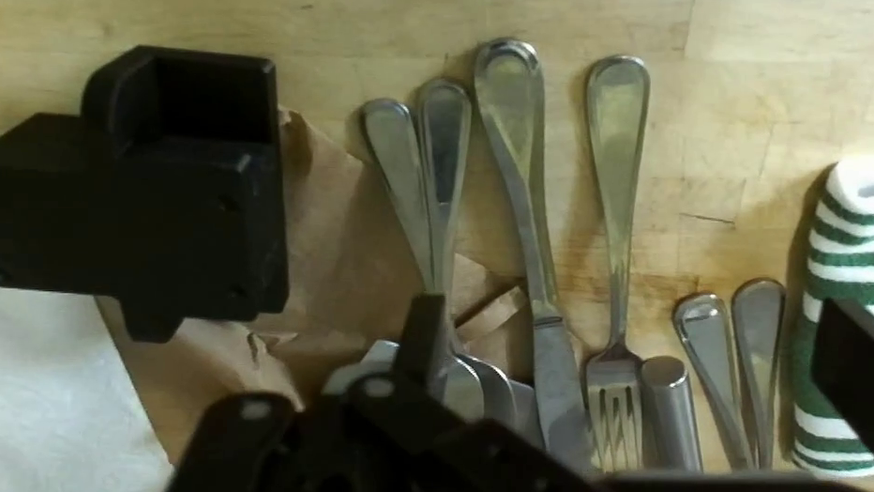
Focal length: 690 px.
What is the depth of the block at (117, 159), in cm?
22.7
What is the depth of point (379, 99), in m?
0.245
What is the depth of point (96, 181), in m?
0.207
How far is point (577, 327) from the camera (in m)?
0.307
